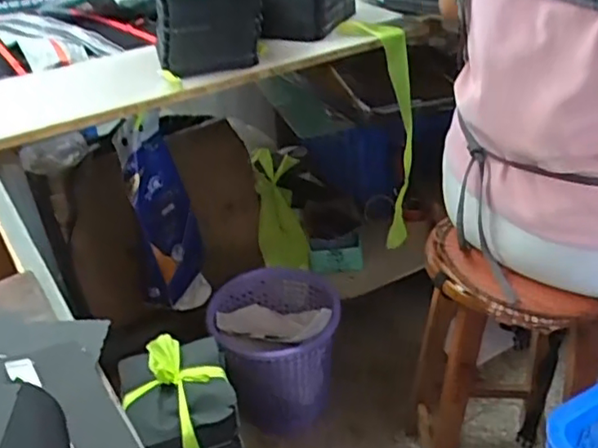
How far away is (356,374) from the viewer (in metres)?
1.642

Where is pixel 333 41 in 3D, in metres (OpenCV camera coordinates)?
(0.074, -0.387, 1.322)

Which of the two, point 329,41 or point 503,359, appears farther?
point 503,359

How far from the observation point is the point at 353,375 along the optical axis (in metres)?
1.639

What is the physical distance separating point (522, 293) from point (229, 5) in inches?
30.37

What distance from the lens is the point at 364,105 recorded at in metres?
1.774

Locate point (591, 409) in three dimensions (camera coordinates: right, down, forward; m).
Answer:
(0.306, 0.194, 0.654)

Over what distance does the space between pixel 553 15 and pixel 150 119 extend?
0.952 meters

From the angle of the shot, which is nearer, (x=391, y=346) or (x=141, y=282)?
(x=141, y=282)

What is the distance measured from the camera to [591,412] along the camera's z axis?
0.664 m

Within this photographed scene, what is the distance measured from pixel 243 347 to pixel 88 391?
2.505ft

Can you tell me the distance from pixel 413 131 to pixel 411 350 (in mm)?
573

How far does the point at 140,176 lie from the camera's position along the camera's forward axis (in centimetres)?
137.5

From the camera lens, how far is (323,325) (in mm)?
1227

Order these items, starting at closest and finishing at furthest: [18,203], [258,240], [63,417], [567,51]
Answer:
[63,417] < [567,51] < [18,203] < [258,240]

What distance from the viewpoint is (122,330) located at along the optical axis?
1.504m

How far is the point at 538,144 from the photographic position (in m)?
0.711

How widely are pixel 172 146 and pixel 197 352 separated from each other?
64.1 cm

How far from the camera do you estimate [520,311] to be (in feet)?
2.660

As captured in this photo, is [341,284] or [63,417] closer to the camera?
[63,417]

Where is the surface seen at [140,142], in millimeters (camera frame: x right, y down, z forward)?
(-346, -178, 1368)

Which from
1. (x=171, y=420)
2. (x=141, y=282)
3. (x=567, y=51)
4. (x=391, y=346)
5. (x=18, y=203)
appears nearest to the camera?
(x=567, y=51)

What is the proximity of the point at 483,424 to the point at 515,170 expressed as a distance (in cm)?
80.1
